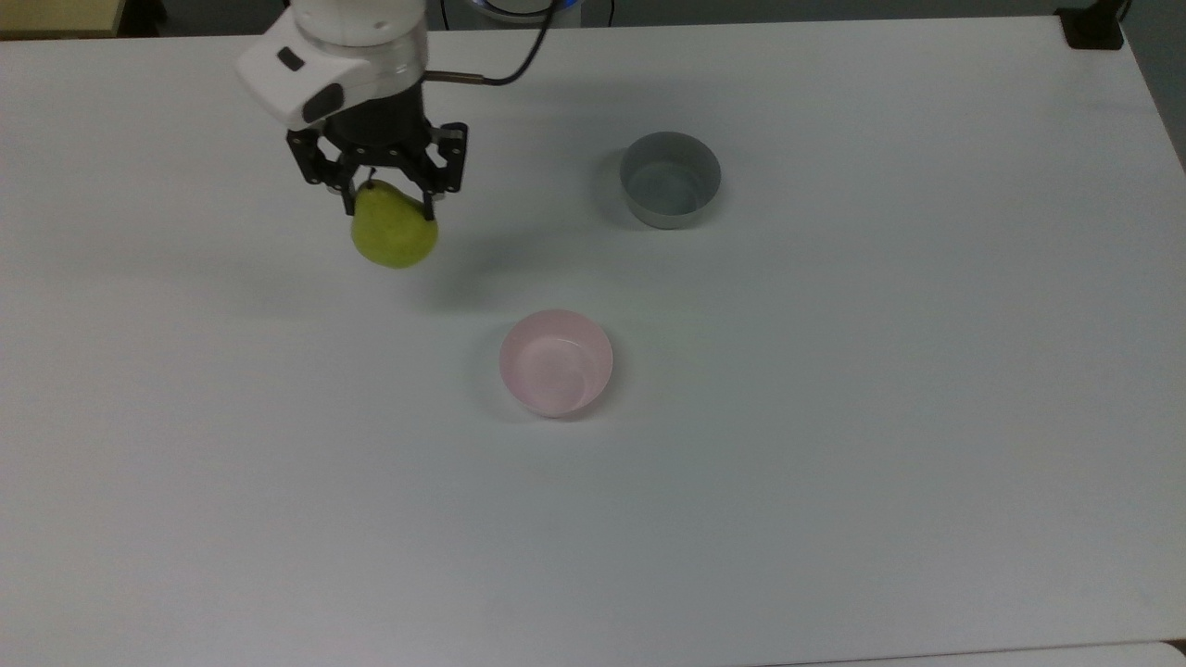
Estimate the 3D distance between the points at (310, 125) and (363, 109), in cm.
8.6
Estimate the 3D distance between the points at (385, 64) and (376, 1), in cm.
4.8
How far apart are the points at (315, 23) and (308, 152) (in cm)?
15.7
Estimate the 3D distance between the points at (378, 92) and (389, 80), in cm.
1.2
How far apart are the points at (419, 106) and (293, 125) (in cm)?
11.2
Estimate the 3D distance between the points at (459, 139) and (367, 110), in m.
0.091
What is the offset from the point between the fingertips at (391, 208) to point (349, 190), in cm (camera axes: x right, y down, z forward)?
-2.9, -1.2, -3.0
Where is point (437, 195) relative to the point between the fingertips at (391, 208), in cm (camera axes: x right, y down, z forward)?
4.7, -0.8, -2.7
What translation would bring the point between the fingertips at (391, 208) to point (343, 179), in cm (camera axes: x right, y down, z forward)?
-2.8, -1.7, -5.4
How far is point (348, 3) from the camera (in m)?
0.511
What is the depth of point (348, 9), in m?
0.516
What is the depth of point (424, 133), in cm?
65.7
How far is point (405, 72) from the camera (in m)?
0.574
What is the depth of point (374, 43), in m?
0.539
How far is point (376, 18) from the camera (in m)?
0.526
